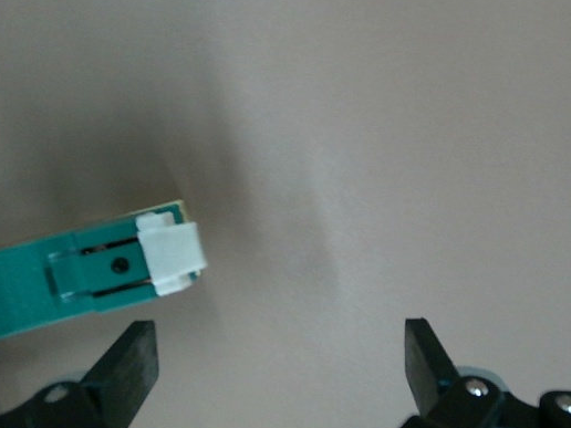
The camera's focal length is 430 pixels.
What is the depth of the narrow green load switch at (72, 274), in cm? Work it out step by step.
Real size ~ 4.2 cm
Opposite edges: (62, 234), (83, 313)
Size in pixels = sqrt((83 - 62)**2 + (313 - 234)**2) = 82 px
Distance = focal length * real size / size in pixels = 430 * 4.2 / 82 = 22.0 cm
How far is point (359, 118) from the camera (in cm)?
27.3
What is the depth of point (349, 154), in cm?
27.2
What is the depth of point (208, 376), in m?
0.26
